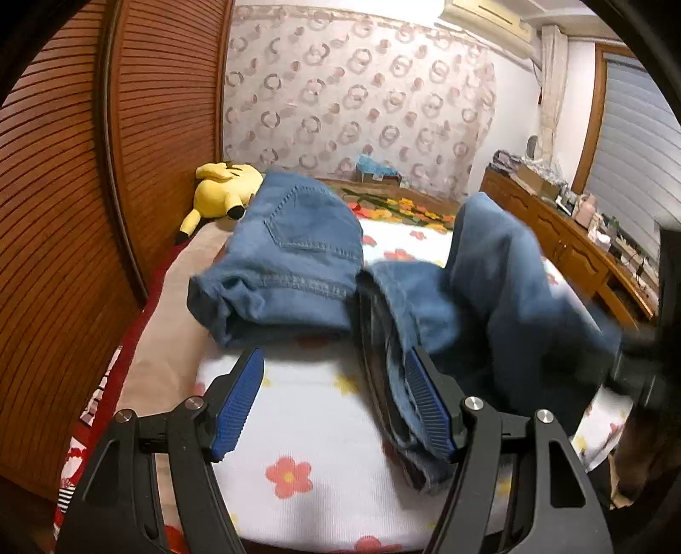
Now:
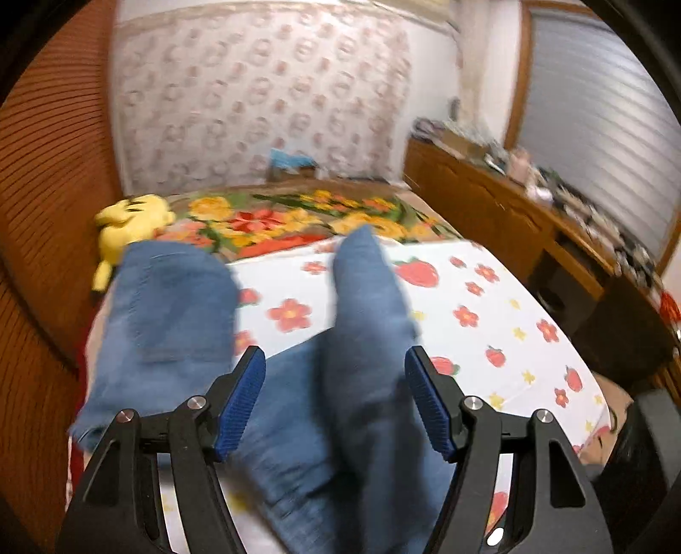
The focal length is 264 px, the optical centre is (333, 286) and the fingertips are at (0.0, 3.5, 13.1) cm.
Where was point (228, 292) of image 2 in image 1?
[358, 226]
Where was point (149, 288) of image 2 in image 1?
[290, 204]
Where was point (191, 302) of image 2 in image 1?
[330, 221]
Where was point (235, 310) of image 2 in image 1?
[360, 241]
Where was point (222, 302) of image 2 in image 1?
[356, 228]
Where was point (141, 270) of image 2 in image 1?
[285, 190]
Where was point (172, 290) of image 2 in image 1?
[310, 211]
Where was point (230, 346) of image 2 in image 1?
[362, 258]
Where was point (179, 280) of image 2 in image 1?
[317, 206]
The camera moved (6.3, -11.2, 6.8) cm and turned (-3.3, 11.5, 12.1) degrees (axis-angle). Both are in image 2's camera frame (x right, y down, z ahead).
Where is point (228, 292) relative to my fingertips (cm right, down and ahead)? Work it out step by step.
Match in image 1: (358, 226)
Lens distortion: small
Without the rotation = (358, 226) rotated by (3.3, -11.5, -12.1) degrees = (290, 211)
Shift in y = 211 − 292 = -81 px
Pixels from centre = 211 − 286 = -75 px
Depth = (focal length × move down − pixels from centre × move ahead) ÷ shift = (264 × (-11.2) − (-75) × 6.8) ÷ (-81) = (-2956.8 − (-510)) ÷ (-81) = -2446.8 ÷ (-81) = 30.2 cm
Right of the camera ≈ -12.7 cm
Down from the camera ≈ 0.7 cm
Offset = (right, down, depth) − fingertips = (-12.7, 0.7, 30.2) − (0.0, 3.5, 13.1) = (-12.7, -2.8, 17.1) cm
Between the fingers? no
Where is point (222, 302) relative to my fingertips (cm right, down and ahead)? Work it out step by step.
Match in image 1: (356, 228)
Lens distortion: small
Without the rotation = (356, 228) rotated by (3.3, -11.5, -12.1) degrees = (289, 213)
Shift in y = 213 − 302 = -89 px
Pixels from centre = 213 − 286 = -73 px
Depth = (focal length × move down − pixels from centre × move ahead) ÷ shift = (264 × (-11.2) − (-73) × 6.8) ÷ (-89) = (-2956.8 − (-496.4)) ÷ (-89) = -2460.4 ÷ (-89) = 27.6 cm
Right of the camera ≈ -12.4 cm
Down from the camera ≈ 1.8 cm
Offset = (right, down, depth) − fingertips = (-12.4, 1.8, 27.6) − (0.0, 3.5, 13.1) = (-12.4, -1.7, 14.5) cm
Between the fingers? no
